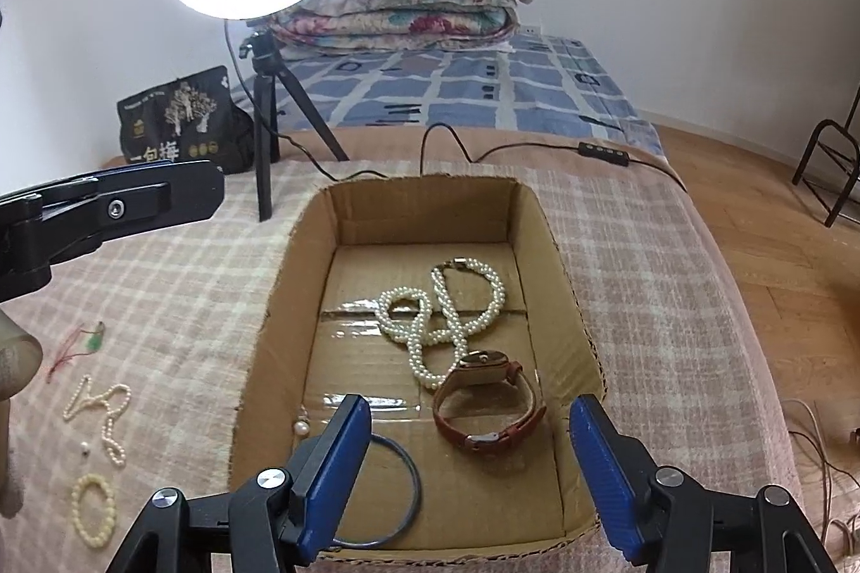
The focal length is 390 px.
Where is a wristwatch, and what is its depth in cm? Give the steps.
Location: (483, 366)
Edge pixels: (450, 442), (522, 370)
Apparent span = sqrt((522 - 450)^2 + (442 - 370)^2) = 102 px
Physical span ≈ 6.0 cm
Distance = focal length * physical span / apparent span = 390 * 6.0 / 102 = 22.9 cm
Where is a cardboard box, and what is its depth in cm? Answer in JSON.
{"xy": [363, 240], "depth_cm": 32.5}
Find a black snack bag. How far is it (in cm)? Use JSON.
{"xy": [187, 117], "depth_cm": 37.2}
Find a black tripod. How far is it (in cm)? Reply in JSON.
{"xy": [268, 63], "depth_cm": 30.7}
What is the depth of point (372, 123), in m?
0.554
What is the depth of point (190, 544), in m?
0.053
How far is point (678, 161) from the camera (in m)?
1.201
